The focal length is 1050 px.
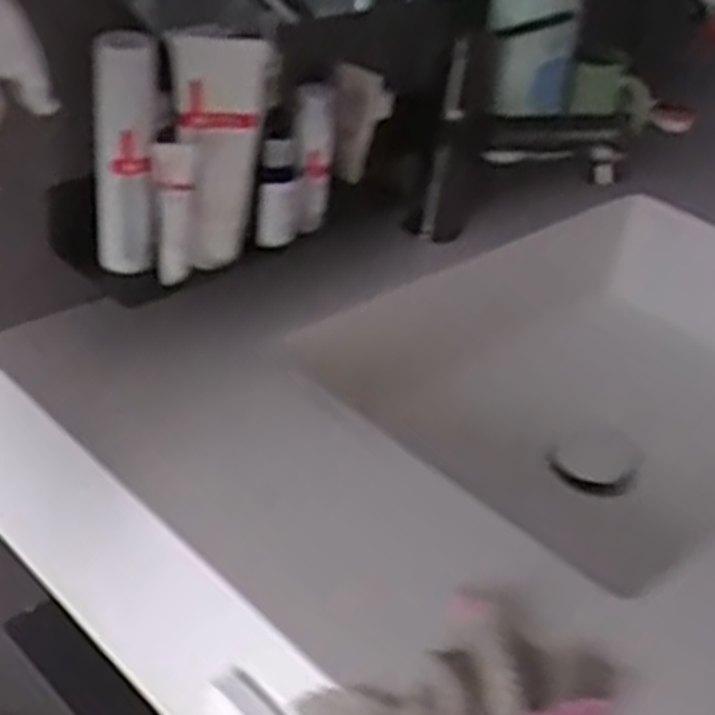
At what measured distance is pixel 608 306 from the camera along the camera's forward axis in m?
1.11

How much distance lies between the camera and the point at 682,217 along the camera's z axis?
1.04 meters

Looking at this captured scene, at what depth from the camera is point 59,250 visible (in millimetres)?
741

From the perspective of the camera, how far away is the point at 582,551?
0.99 metres

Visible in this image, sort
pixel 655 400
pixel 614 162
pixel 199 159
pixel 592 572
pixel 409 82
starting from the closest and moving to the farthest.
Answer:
1. pixel 199 159
2. pixel 614 162
3. pixel 409 82
4. pixel 592 572
5. pixel 655 400

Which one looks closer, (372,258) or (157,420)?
(157,420)

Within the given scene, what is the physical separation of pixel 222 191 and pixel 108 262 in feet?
0.32

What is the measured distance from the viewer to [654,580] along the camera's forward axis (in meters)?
1.08

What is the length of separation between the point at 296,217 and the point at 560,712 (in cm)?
41.1

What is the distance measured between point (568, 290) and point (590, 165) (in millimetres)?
312

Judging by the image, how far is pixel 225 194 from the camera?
28.67 inches

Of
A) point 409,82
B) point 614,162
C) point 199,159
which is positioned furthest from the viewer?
point 409,82

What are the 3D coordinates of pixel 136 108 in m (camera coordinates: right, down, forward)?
(-0.143, -0.161, 0.682)

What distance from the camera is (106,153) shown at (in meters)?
0.70

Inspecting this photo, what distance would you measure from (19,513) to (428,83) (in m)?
0.48

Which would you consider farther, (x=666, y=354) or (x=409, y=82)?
(x=666, y=354)

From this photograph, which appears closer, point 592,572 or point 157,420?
point 157,420

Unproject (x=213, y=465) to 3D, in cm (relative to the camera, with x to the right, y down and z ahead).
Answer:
(-10.3, 7.7, 74.2)

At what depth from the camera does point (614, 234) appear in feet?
3.53

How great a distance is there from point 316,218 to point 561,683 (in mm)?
404

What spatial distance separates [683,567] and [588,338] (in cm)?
25.7

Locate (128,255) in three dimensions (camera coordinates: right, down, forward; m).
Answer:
(-0.160, -0.071, 0.730)

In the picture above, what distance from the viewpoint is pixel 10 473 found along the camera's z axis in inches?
30.41
